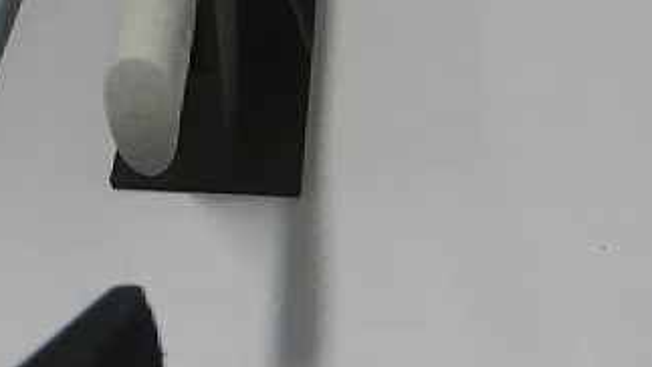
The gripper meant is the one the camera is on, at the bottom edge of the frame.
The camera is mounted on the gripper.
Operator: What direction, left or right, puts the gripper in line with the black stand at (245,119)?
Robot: Left, that's it.
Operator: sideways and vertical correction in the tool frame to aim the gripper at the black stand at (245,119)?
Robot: Shift 71 millimetres left and 91 millimetres down.
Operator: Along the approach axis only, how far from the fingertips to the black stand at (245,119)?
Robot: About 299 millimetres, forward only.
